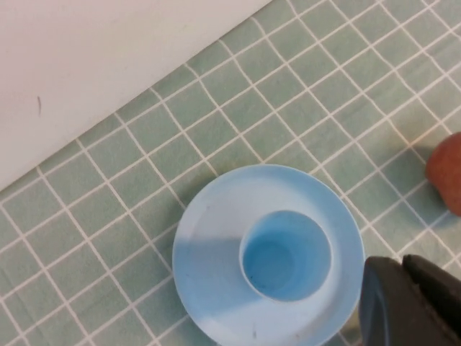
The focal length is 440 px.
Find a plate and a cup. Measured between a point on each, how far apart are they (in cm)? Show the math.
Plate: at (205, 252), depth: about 47.5 cm
Cup: at (284, 256), depth: about 47.0 cm
Difference across the image: about 8.5 cm
Depth difference = 47.5 - 47.0 = 0.5 cm
Straight-line distance = sqrt(difference across the image^2 + depth difference^2) = sqrt(8.5^2 + 0.5^2) = 8.5 cm
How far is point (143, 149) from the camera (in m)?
0.512
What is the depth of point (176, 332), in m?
0.461
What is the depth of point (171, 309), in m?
0.468
